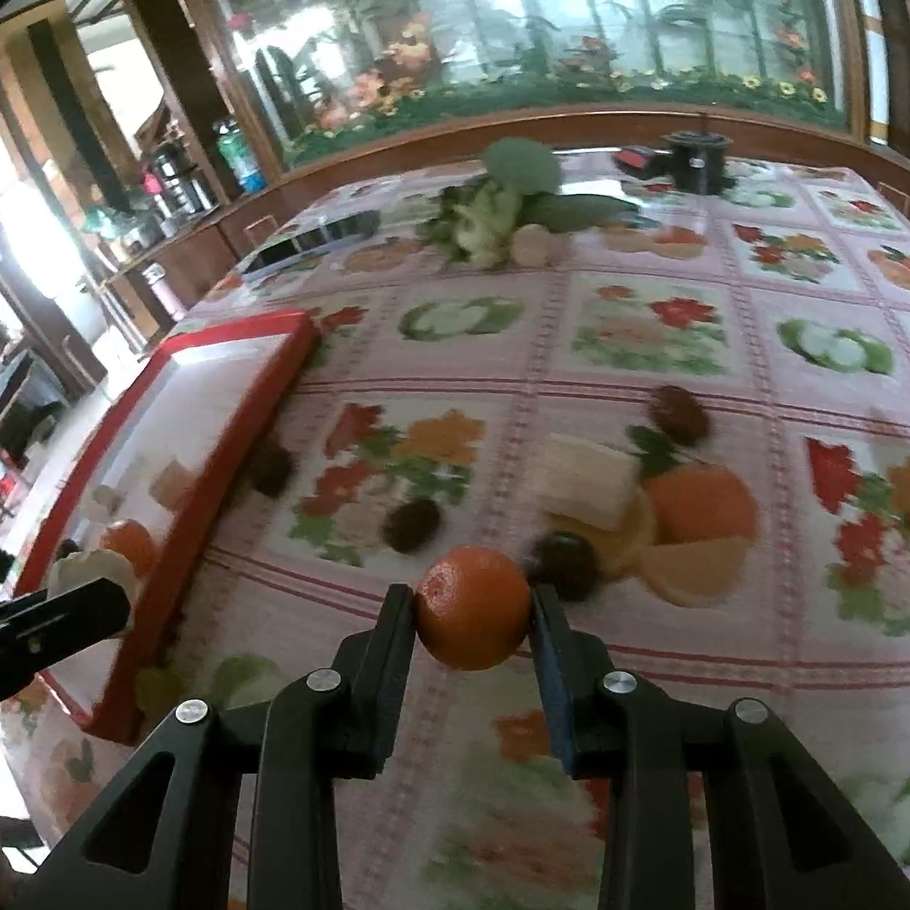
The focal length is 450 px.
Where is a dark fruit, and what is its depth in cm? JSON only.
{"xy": [559, 563], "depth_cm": 14.5}
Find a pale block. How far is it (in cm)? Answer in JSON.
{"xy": [589, 474], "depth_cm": 15.4}
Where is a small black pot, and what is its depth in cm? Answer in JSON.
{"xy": [694, 161], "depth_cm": 30.2}
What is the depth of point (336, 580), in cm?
18.3
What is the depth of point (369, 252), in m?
0.384
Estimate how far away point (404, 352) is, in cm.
26.3
